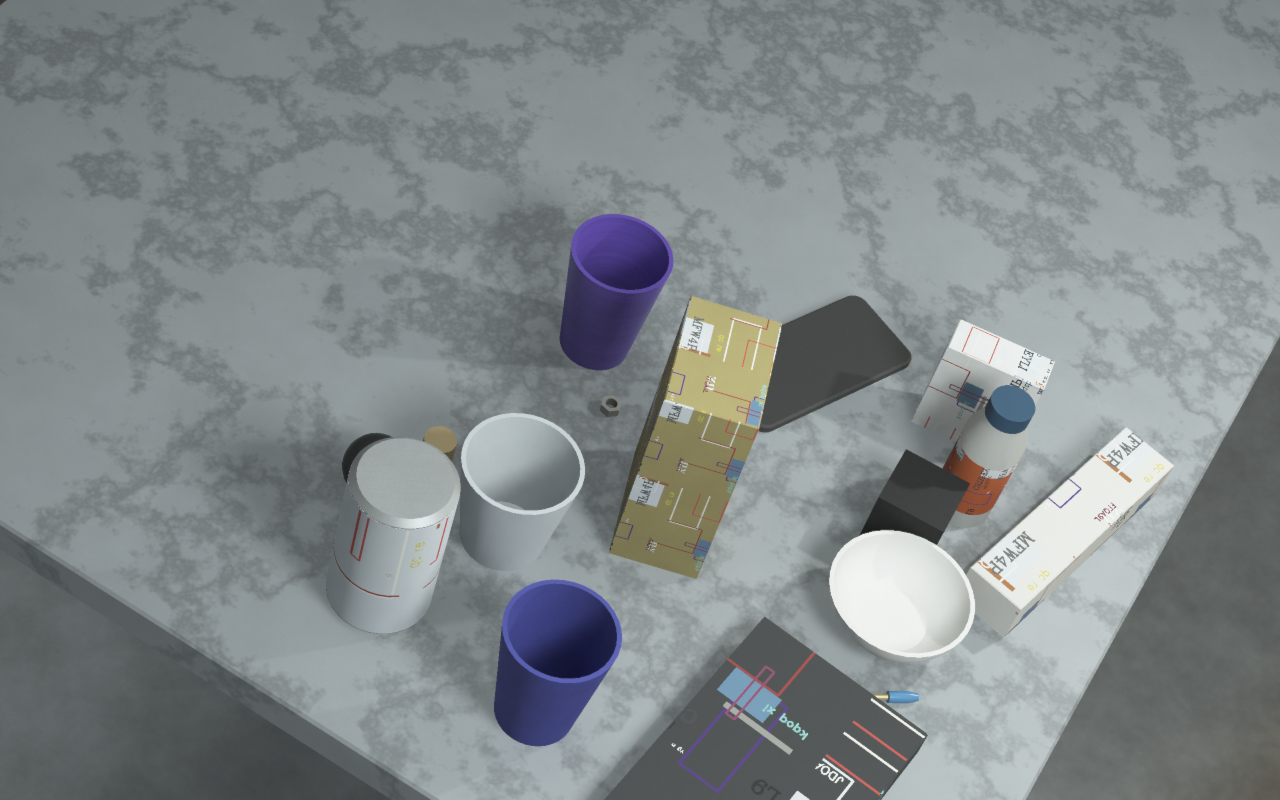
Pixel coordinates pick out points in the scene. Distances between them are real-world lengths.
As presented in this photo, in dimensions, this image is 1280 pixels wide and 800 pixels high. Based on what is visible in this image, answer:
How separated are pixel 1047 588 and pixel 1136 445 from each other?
0.468 ft

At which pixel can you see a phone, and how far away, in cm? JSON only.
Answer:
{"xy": [829, 360], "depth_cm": 174.6}

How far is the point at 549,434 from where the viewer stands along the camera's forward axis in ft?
5.155

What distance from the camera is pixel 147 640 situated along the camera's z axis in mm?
1531

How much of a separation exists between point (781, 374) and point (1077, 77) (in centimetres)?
44.1

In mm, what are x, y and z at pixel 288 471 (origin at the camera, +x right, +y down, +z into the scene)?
(-224, 46, 1600)

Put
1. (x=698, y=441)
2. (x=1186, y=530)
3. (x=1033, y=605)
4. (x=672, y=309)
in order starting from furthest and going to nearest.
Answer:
(x=1186, y=530) > (x=672, y=309) > (x=1033, y=605) > (x=698, y=441)

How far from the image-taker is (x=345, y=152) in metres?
1.780

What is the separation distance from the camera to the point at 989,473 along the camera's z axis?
5.391ft

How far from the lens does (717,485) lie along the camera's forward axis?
5.053ft

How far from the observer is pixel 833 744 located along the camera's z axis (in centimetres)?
153.5

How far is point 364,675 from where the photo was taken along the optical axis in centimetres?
152.0

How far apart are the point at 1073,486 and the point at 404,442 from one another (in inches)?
18.86

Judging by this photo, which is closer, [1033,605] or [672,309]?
[1033,605]

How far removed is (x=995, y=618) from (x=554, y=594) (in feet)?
1.052

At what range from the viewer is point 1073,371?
1.802 metres

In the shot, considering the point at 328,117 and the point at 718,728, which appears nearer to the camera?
the point at 718,728

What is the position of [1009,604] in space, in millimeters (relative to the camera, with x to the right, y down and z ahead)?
(239, 132, 1619)
